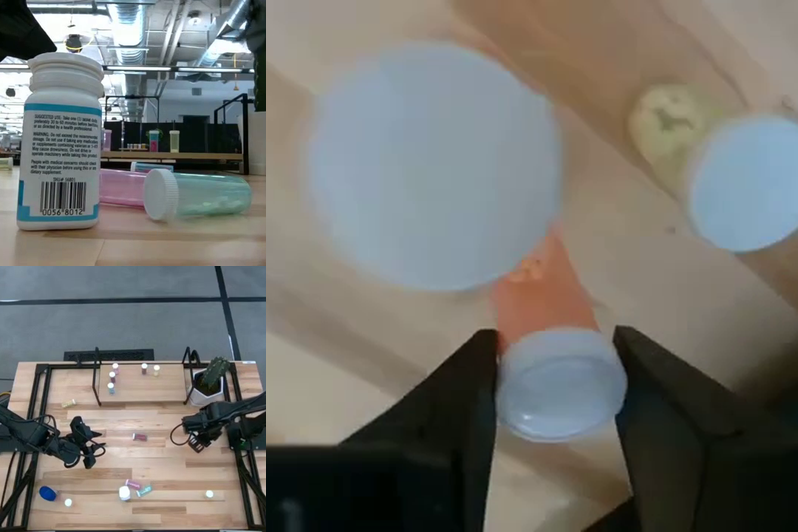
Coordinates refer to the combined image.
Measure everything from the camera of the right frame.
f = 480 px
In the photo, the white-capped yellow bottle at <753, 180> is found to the right of the gripper.
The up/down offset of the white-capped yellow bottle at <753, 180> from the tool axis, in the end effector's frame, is 4 centimetres up.
